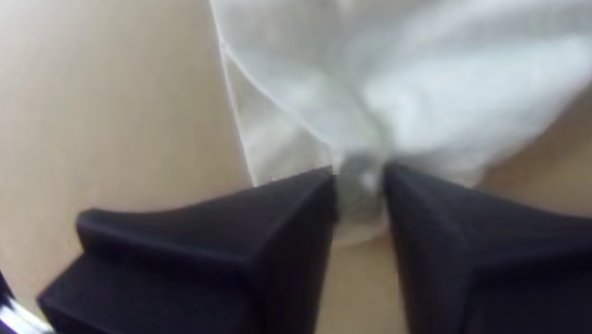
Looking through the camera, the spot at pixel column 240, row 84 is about 122 millimeters away.
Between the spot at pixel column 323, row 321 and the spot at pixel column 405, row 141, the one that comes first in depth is the spot at pixel column 405, row 141.
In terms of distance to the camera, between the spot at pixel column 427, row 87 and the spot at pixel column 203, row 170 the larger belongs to the spot at pixel column 203, row 170.
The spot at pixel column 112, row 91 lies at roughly 129 millimeters from the camera.
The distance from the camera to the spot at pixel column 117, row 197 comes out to 133 millimeters.
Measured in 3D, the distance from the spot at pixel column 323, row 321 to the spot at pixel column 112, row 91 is 123 millimeters.
